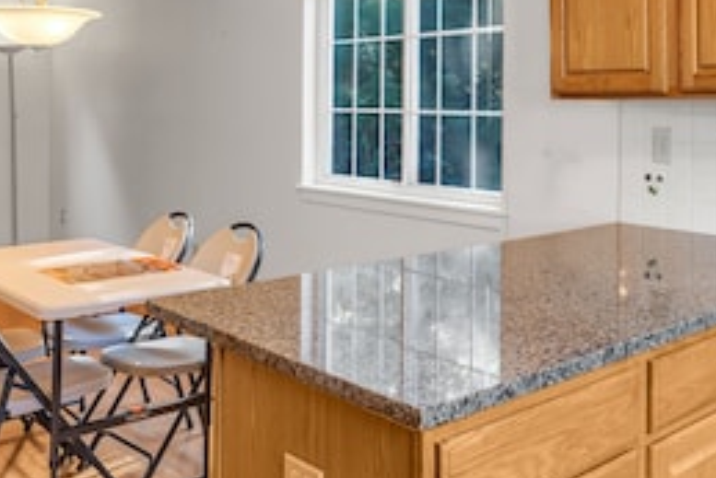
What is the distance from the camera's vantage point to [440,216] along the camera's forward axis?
3.83 meters

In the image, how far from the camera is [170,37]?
5862 millimetres

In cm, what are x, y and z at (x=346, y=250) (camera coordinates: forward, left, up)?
(449, 3, -4)

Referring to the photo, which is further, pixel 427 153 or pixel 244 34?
pixel 244 34

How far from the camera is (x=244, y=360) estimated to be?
69.1 inches

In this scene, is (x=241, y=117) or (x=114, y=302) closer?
(x=114, y=302)

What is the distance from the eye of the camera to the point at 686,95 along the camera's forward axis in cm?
234

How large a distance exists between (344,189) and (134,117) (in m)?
2.47

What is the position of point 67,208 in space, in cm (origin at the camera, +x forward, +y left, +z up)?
(751, 226, 30)

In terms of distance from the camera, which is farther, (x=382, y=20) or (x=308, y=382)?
(x=382, y=20)

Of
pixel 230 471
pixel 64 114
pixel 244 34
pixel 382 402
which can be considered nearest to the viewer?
pixel 382 402

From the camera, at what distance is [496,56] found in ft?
11.7

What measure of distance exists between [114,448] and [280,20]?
2.31 m

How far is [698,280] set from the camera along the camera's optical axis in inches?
81.1

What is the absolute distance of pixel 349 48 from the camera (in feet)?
14.8

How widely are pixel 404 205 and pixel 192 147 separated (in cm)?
215

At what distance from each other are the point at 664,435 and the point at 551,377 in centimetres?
44

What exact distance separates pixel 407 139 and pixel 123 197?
308 centimetres

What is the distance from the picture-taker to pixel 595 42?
2.56 metres

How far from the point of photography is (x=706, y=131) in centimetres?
265

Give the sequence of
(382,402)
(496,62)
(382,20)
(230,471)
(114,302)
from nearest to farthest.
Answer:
(382,402), (230,471), (114,302), (496,62), (382,20)

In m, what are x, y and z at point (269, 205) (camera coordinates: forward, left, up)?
(5.04, 0.47, 0.21)

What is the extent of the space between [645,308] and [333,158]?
10.1ft
